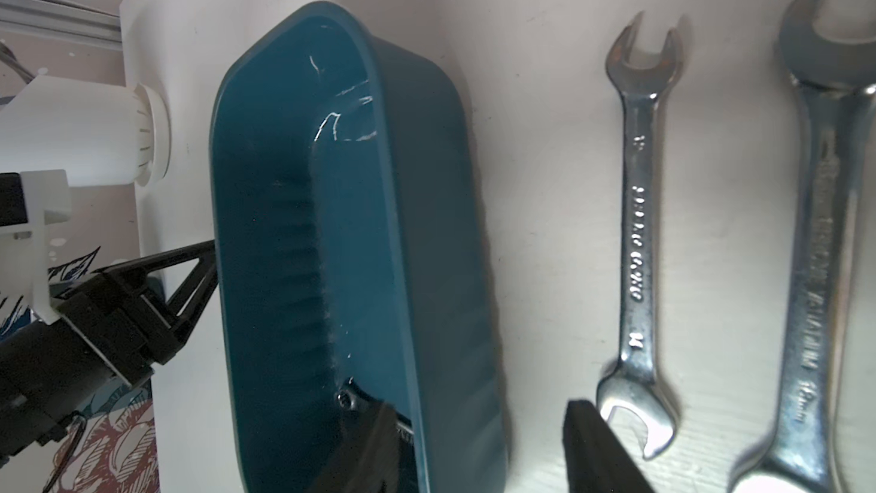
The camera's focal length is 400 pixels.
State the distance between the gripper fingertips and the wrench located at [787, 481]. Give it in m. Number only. 0.108
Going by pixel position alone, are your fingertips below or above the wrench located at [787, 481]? above
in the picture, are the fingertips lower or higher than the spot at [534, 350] lower
